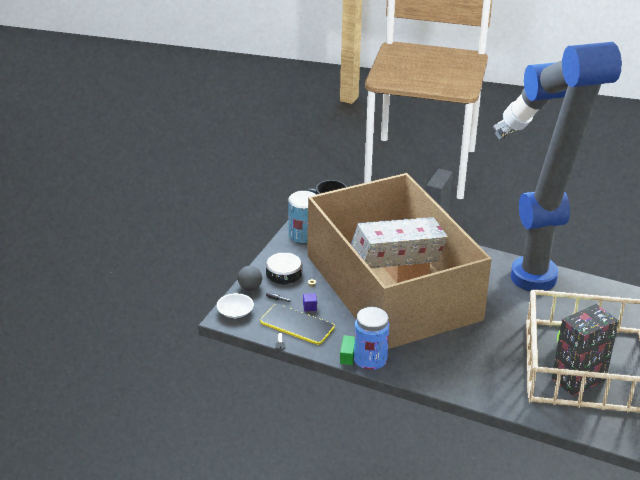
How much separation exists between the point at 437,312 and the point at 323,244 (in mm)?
324

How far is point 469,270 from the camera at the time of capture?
2431 mm

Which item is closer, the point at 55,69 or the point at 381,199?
the point at 381,199

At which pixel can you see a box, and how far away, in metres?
(585, 346), 2.268 metres

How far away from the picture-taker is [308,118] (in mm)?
5091

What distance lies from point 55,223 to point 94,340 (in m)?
0.739

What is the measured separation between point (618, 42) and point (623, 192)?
886mm

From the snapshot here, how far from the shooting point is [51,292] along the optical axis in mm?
4032

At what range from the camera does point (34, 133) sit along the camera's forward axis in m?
4.947

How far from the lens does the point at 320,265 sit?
2.661 meters

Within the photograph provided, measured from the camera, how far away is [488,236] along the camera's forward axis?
4355 millimetres

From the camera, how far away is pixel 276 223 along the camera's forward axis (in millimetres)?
4407

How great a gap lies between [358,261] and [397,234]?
0.132 m

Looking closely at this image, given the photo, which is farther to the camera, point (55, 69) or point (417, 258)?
point (55, 69)

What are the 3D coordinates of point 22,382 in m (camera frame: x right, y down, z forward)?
(-0.954, 0.457, 3.648)

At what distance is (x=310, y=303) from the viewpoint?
2.542 m

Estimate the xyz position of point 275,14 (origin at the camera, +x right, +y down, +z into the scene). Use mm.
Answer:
(-214, -1082, 5463)

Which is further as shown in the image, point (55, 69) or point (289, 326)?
point (55, 69)

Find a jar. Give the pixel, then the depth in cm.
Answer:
(371, 338), 234.1 cm
